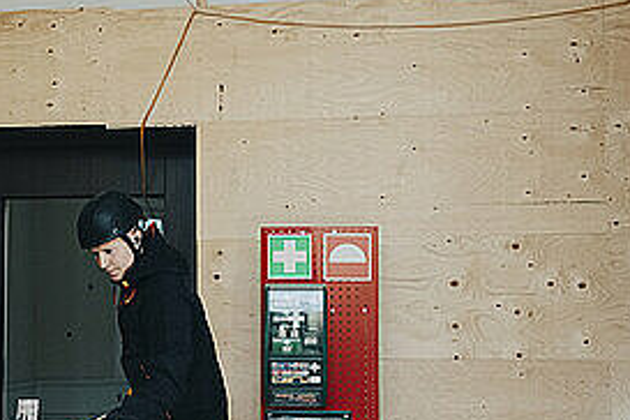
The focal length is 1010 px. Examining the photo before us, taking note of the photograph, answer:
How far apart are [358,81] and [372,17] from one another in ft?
0.92

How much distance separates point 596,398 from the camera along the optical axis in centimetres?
417

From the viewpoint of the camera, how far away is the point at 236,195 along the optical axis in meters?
4.33

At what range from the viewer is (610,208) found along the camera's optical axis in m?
4.27

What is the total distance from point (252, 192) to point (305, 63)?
596 mm

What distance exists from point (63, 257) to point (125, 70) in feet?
2.91

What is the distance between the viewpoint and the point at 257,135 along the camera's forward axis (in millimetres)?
4356

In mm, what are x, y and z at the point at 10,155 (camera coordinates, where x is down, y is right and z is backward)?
(-253, -1397, -4558)

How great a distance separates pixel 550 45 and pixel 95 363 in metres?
2.38

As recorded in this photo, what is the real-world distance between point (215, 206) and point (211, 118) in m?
0.38

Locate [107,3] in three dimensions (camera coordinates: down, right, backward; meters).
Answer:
(-0.95, -0.96, -4.65)

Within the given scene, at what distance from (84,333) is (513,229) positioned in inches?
75.6

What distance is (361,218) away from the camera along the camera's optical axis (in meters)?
4.30

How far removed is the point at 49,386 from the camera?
14.7 feet

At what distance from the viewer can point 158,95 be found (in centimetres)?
439

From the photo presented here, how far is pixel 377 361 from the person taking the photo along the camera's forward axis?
13.2 ft

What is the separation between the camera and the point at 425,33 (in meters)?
4.40

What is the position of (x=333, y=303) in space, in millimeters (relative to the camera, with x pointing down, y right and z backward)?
(372, 71, -4032)
